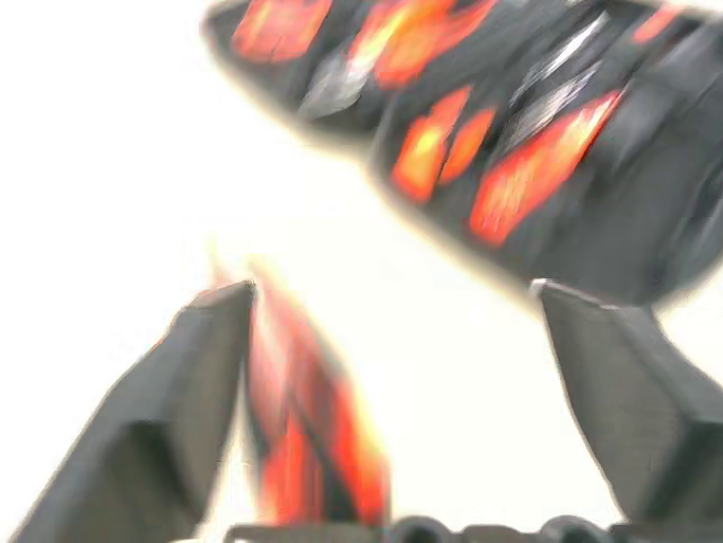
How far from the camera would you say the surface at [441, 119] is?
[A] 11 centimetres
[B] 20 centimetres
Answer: [B]
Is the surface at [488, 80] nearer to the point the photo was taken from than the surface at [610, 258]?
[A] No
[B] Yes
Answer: [A]
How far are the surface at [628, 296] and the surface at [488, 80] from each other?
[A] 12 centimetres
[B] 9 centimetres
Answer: [A]
